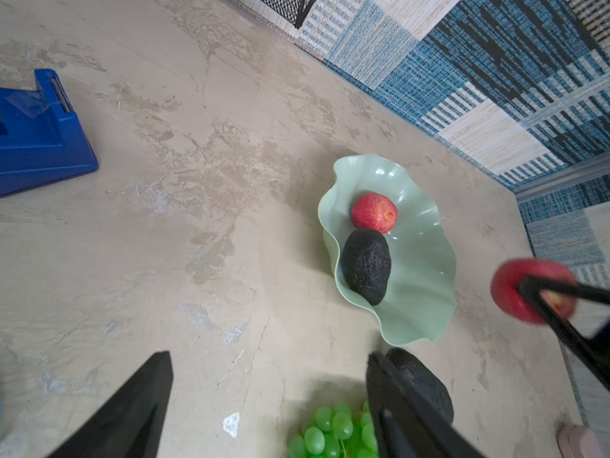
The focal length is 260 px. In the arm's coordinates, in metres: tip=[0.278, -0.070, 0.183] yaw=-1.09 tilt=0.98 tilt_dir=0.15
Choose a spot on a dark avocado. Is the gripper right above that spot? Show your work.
Dark avocado: pixel (366, 256)
Going straight down, the gripper lands at: (182, 358)
Offset right in the picture ≈ 0.184 m
Offset up in the picture ≈ 0.097 m
Picture right, in the arm's axes = (cos(yaw), sin(yaw)) = (cos(-1.09), sin(-1.09)) = (0.462, -0.887)
Picture up, in the arm's axes = (-sin(yaw), cos(yaw)) = (0.887, 0.462)
Move = offset right × picture right + offset up × picture up = 0.184 × (0.462, -0.887) + 0.097 × (0.887, 0.462) = (0.171, -0.118) m
New position = tip + move = (0.278, -0.070) + (0.171, -0.118) = (0.449, -0.188) m
Length of the move = √(0.171² + (-0.118)²) = 0.208 m
Lined up (within 0.02 m)? 0.208 ≥ 0.02, so no
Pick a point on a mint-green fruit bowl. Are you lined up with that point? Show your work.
Mint-green fruit bowl: pixel (414, 312)
Going straight down, the gripper lands at: (182, 358)
Offset right in the picture ≈ 0.276 m
Offset up in the picture ≈ 0.045 m
Picture right, in the arm's axes = (cos(yaw), sin(yaw)) = (cos(-1.09), sin(-1.09)) = (0.462, -0.887)
Picture up, in the arm's axes = (-sin(yaw), cos(yaw)) = (0.887, 0.462)
Move = offset right × picture right + offset up × picture up = 0.276 × (0.462, -0.887) + 0.045 × (0.887, 0.462) = (0.167, -0.224) m
New position = tip + move = (0.278, -0.070) + (0.167, -0.224) = (0.445, -0.294) m
Length of the move = √(0.167² + (-0.224)²) = 0.279 m
Lined up (within 0.02 m)? 0.279 ≥ 0.02, so no
